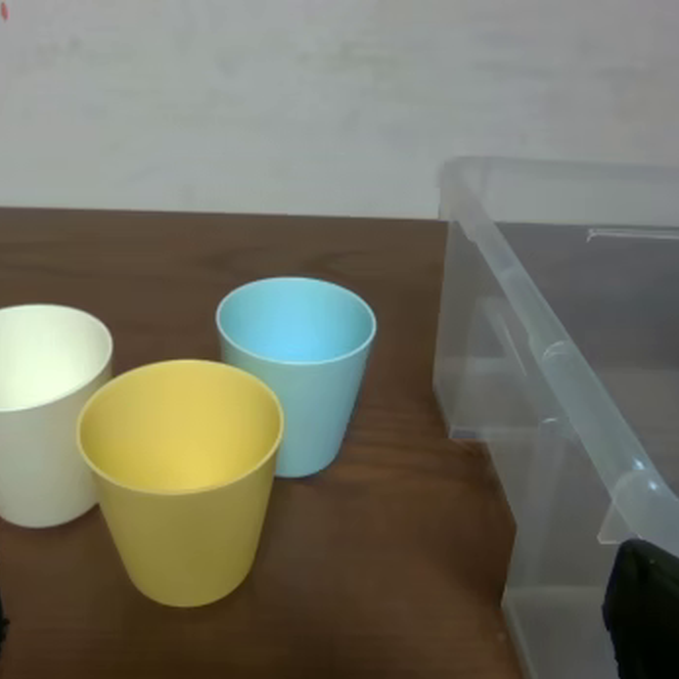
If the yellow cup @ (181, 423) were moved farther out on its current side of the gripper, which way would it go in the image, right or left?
left
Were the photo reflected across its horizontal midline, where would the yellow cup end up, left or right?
left
